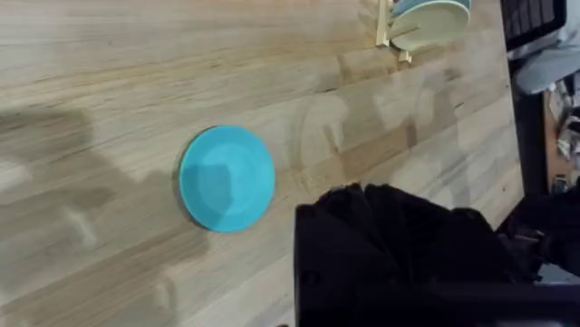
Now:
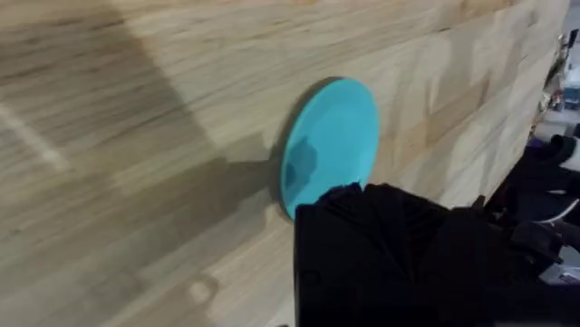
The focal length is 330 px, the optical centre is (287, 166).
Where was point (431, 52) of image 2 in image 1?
[321, 106]
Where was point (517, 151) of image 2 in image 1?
[511, 190]
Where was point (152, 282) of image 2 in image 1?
[86, 251]
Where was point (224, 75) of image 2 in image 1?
[128, 126]
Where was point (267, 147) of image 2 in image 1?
[169, 170]
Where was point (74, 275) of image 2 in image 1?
[34, 236]
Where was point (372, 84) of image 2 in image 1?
[260, 130]
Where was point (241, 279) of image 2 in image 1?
[162, 265]
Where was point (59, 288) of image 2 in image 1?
[25, 242]
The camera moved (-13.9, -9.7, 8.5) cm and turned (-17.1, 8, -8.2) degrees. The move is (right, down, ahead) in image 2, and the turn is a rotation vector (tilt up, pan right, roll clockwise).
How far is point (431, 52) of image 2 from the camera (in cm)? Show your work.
In image 1: (321, 106)
Lens distortion: small
Without the rotation = (321, 106) rotated by (17.1, -8, 8.2) degrees = (292, -1)
Disparity in x = 292 - 431 = -139 px
Pixels from centre = 292 - 287 = 5 px
Depth = (focal length * move right - pixels from centre * move ahead) / disparity = (330 * (-13.9) - 5 * 8.5) / (-139) = (-4587 - 42.5) / (-139) = -4629.5 / (-139) = 33.3 cm
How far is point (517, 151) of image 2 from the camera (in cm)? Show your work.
In image 1: (511, 190)
Lens distortion: small
Without the rotation = (511, 190) rotated by (17.1, -8, 8.2) degrees = (452, 119)
Disparity in x = 452 - 517 = -65 px
Pixels from centre = 452 - 287 = 165 px
Depth = (focal length * move right - pixels from centre * move ahead) / disparity = (330 * (-13.9) - 165 * 8.5) / (-65) = (-4587 - 1402.5) / (-65) = -5989.5 / (-65) = 92.1 cm
